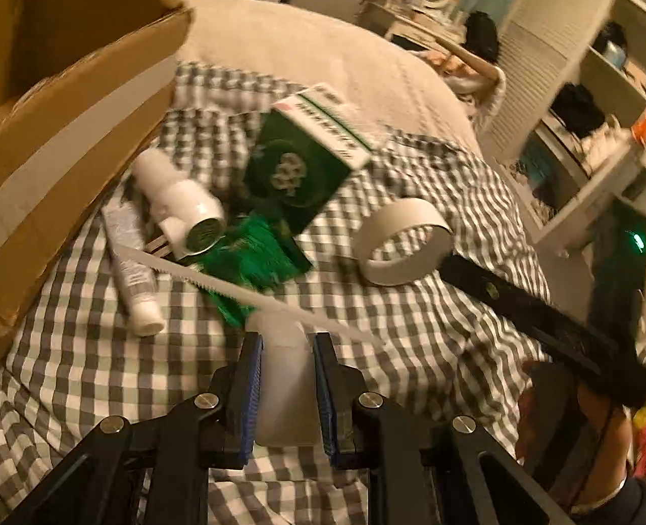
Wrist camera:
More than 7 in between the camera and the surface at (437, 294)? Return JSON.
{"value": true}
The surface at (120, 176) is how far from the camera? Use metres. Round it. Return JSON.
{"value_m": 0.21}
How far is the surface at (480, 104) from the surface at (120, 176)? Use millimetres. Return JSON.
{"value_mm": 1810}
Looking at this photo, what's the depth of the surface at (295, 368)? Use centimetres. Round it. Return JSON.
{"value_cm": 11}
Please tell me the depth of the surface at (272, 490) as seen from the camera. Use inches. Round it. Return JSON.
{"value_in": 6}
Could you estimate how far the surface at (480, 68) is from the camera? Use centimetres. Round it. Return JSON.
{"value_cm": 124}
